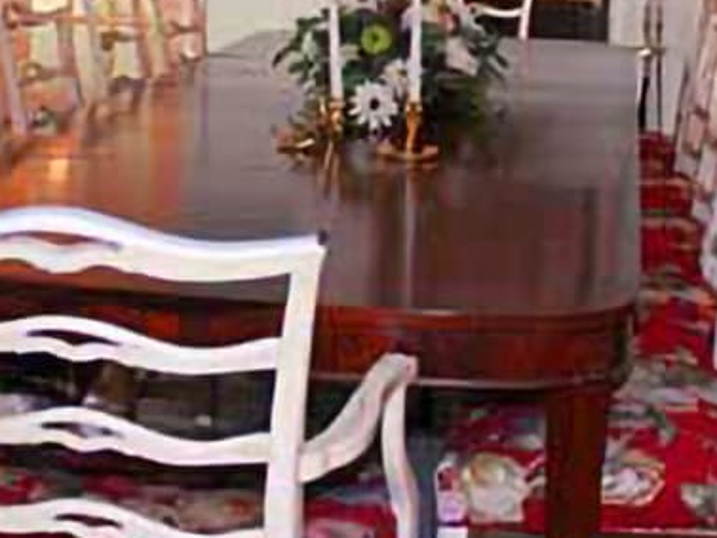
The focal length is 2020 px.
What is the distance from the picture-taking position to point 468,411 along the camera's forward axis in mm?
2729

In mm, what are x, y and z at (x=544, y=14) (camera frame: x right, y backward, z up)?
(755, -8192, 1032)

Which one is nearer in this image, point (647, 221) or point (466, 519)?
point (466, 519)

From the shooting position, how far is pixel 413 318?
2.18 meters

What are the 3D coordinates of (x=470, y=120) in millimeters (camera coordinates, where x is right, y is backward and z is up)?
(206, -3719, 273)

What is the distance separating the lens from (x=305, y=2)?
826cm

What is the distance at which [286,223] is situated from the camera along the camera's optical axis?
266 centimetres

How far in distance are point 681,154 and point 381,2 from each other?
1511 millimetres

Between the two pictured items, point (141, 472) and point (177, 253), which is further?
point (141, 472)

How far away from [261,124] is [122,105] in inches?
13.7

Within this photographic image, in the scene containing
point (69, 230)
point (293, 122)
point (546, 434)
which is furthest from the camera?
point (293, 122)

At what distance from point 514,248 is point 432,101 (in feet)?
3.72

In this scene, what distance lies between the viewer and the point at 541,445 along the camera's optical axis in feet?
8.46

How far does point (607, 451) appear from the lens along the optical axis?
2582 millimetres

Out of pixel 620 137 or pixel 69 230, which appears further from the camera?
pixel 620 137

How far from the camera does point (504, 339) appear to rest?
2.17 meters

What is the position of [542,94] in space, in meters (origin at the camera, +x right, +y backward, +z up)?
(0.40, -4.35, 0.38)

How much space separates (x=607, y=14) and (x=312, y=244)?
21.0 ft

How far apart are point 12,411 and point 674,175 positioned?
2445 mm

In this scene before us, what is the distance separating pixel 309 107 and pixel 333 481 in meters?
1.33

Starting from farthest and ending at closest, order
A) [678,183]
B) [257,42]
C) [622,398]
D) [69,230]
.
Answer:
[257,42] > [678,183] > [622,398] > [69,230]

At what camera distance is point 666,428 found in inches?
105

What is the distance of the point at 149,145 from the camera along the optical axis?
10.8ft
